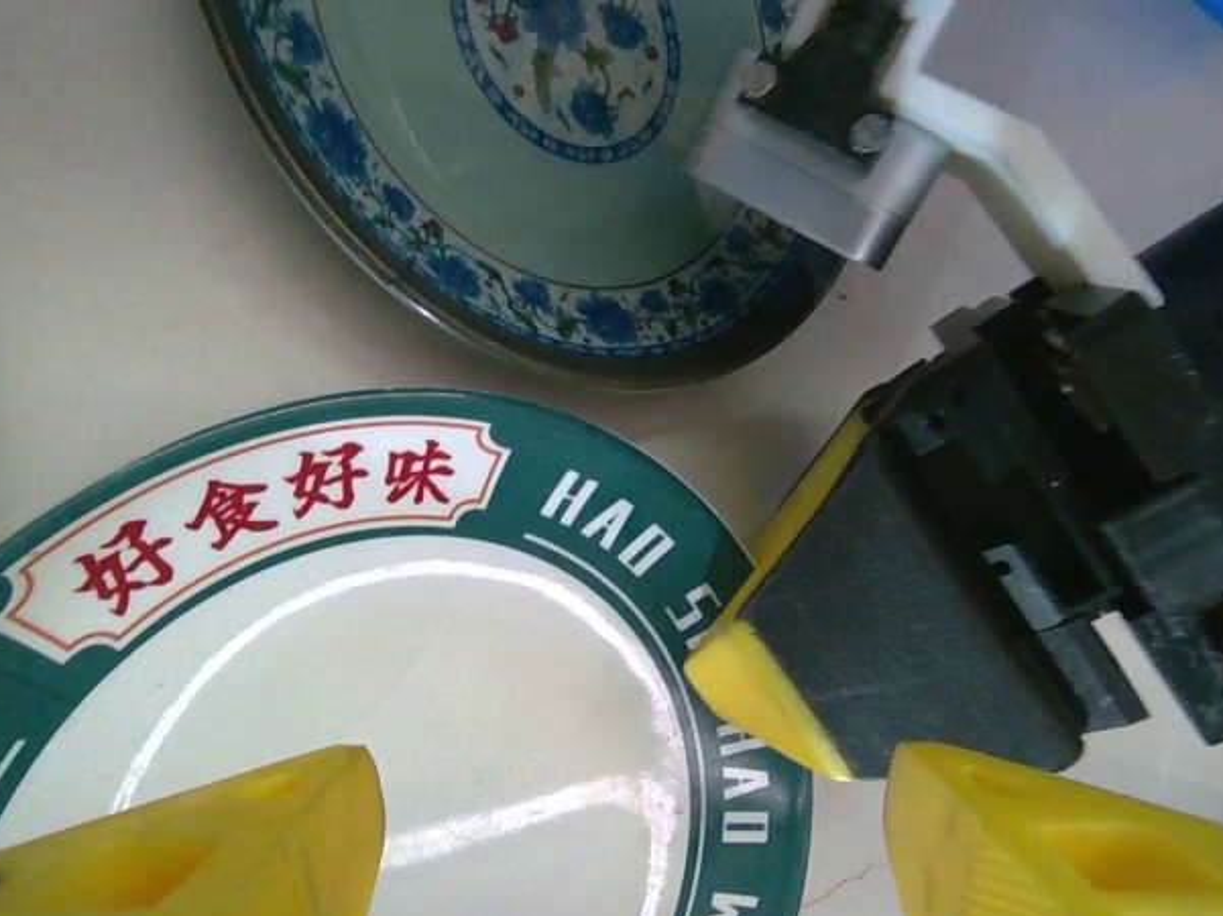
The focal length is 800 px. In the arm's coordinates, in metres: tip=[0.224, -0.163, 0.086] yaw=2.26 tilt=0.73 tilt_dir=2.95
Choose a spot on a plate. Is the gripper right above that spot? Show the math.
Plate: pixel (462, 585)
Going straight down, the gripper lands at: (423, 672)
Error right in the image ~ 0.008 m
Error up in the image ~ 0.016 m
Image right, in the arm's axes = (cos(yaw), sin(yaw)) = (cos(2.26), sin(2.26)) = (-0.636, 0.772)
Image up, in the arm's axes = (-sin(yaw), cos(yaw)) = (-0.772, -0.636)
Move = error right * image right + error up * image up = 0.008 * (-0.636, 0.772) + 0.016 * (-0.772, -0.636) = (-0.017, -0.004) m
Goal = tip + move = (0.224, -0.163) + (-0.017, -0.004) = (0.207, -0.167) m
Length of the move = sqrt((-0.017)**2 + (-0.004)**2) = 0.017 m
Lined up (within 0.02 m)? 0.017 < 0.02, so yes
